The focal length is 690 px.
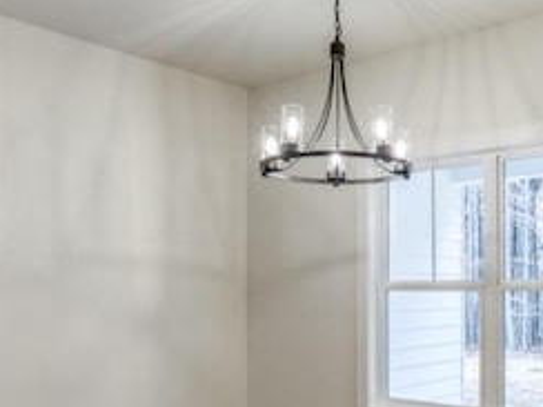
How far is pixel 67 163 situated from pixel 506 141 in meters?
2.50

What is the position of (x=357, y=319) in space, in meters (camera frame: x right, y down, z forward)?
(0.55, 0.74, 4.33)

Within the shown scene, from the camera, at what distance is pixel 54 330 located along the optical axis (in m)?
4.15

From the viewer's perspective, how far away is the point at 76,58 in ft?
14.5

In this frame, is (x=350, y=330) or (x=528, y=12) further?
(x=350, y=330)

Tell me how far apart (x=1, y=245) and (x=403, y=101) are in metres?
2.40

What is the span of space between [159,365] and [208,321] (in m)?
0.47

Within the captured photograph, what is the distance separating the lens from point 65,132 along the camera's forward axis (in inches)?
170

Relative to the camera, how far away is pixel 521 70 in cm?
369

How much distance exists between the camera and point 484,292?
3.76 meters

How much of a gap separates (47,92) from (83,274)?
1038mm

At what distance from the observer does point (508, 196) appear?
3.76 metres

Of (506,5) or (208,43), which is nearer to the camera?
(506,5)

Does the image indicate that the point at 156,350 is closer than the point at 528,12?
No

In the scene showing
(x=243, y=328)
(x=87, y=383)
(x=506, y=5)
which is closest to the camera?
(x=506, y=5)

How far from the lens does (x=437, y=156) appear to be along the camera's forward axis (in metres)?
4.05

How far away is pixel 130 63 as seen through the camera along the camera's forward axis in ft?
15.2

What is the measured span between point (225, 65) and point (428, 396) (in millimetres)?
2513

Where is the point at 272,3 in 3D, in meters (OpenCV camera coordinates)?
(0.04, -1.00, 3.74)

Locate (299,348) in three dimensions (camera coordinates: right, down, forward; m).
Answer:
(0.20, 1.00, 4.68)

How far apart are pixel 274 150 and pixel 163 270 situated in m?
2.16

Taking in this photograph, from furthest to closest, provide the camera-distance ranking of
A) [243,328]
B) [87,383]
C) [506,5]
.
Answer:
[243,328] → [87,383] → [506,5]

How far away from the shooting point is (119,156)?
178 inches
